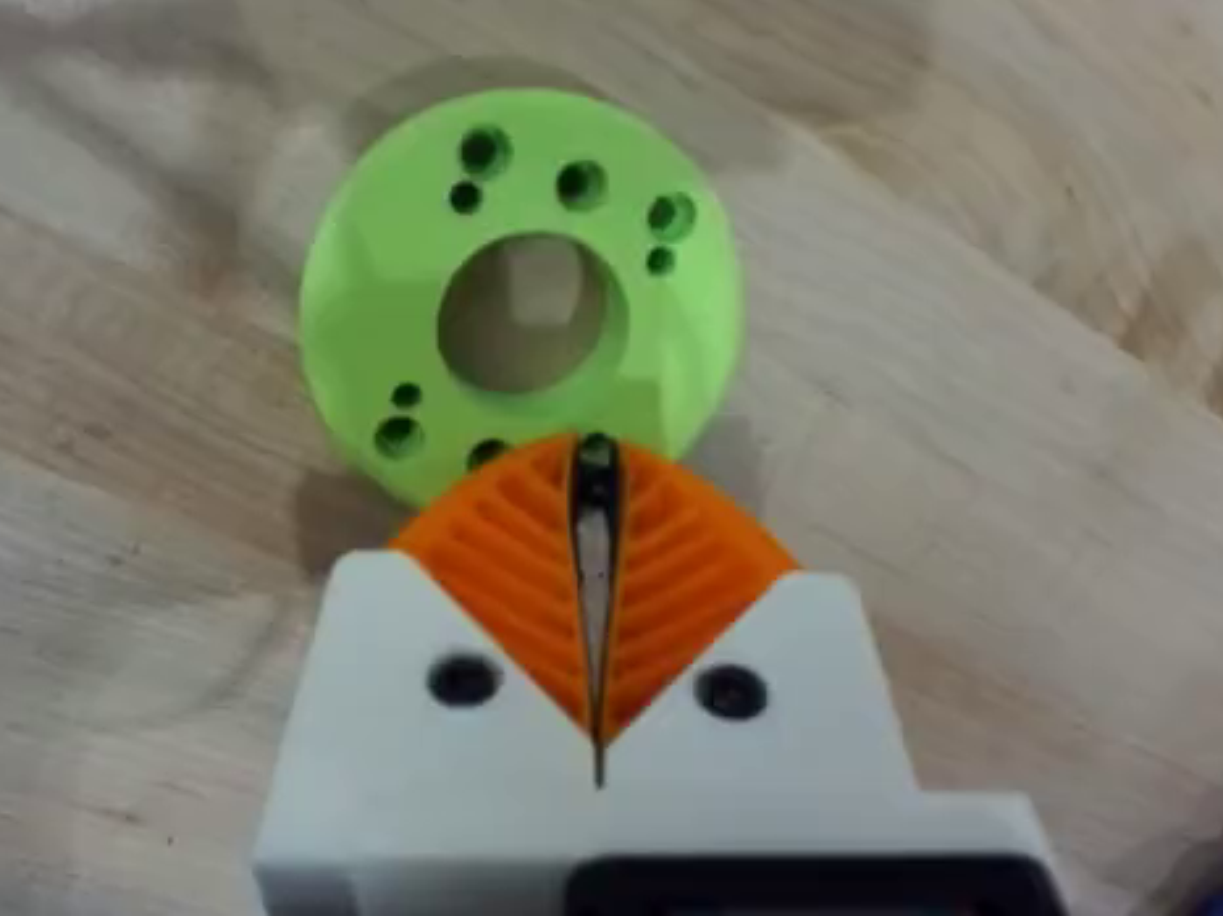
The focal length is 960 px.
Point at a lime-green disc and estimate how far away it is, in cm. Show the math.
Location: (513, 166)
Opposite edges: (300, 326), (733, 247)
Size in the image = √((733 − 300)² + (326 − 247)²) = 440 px
Physical size ≈ 9.1 cm
Depth = focal length × physical size / size in the image = 960 × 9.1 / 440 = 19.9 cm
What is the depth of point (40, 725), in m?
0.215
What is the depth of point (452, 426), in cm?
20.2
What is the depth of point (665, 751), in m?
0.113
